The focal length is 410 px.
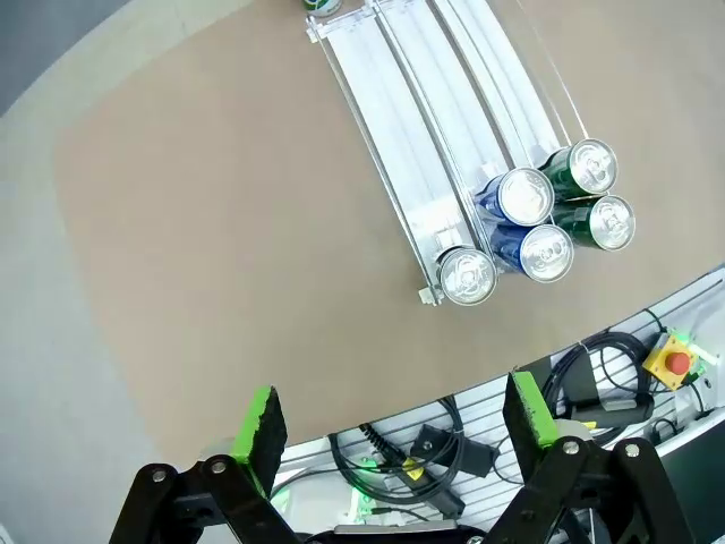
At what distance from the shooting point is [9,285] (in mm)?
1087

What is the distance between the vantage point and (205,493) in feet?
0.301

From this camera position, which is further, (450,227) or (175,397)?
(175,397)

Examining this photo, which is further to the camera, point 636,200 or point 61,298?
point 61,298

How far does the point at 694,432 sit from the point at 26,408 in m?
2.143

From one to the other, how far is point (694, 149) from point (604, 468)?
1.945 feet

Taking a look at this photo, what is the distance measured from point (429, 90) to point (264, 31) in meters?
0.238

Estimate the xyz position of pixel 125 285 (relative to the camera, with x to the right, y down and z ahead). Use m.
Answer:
(-0.353, 0.012, 0.544)

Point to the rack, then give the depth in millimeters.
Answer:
(409, 125), 469 millimeters

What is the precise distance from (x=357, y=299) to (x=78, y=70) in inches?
26.66

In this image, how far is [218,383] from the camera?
0.547m

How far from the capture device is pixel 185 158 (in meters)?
0.508

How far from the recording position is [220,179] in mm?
507

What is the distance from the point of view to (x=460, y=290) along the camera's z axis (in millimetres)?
370

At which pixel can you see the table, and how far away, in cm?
(225, 249), 51.9 cm

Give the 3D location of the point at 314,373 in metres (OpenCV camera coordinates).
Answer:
(-0.062, 0.127, 0.528)

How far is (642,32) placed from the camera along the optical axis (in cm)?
41.6

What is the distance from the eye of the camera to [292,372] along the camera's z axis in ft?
1.743

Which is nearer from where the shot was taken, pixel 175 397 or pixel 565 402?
pixel 175 397
